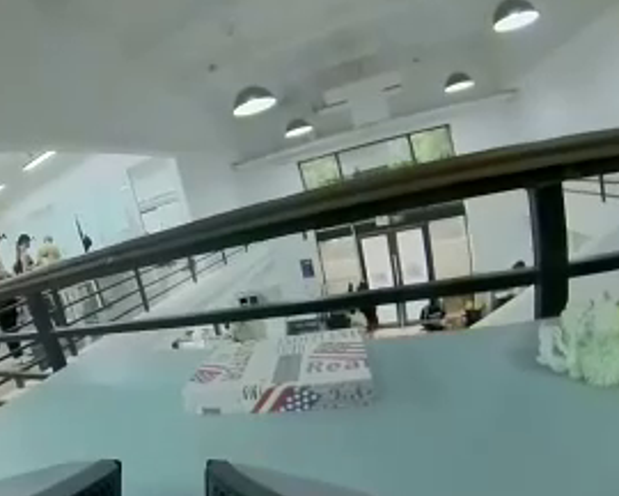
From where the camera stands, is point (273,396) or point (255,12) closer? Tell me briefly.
Of point (255,12) and point (273,396), the one nearer the lens is point (273,396).
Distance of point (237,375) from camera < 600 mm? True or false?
true
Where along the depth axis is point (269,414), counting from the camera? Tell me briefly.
From the viewpoint of this photo, point (269,414) is 418 mm away.
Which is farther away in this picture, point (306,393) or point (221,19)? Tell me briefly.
As for point (306,393) and point (221,19), the farther away is point (221,19).
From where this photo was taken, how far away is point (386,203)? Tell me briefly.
Point (386,203) appears at a camera distance of 688 mm.
